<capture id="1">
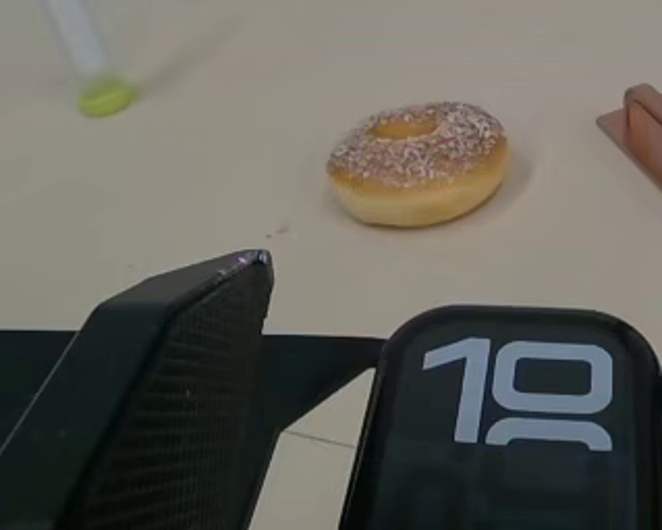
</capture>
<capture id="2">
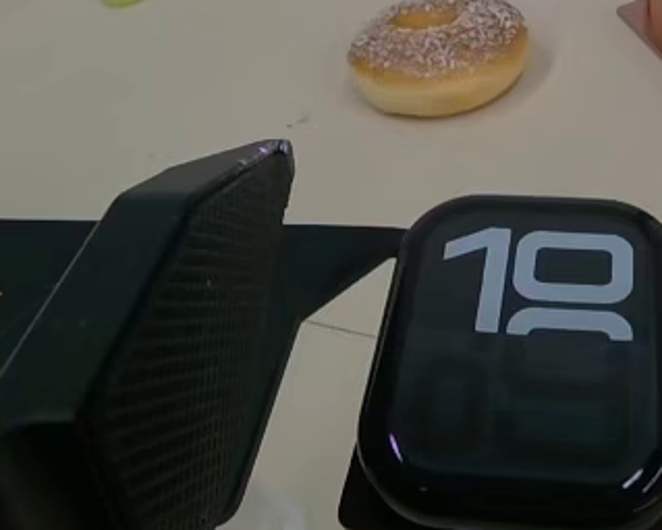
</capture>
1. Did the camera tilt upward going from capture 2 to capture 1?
Yes.
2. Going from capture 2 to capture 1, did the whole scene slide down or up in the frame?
Down.
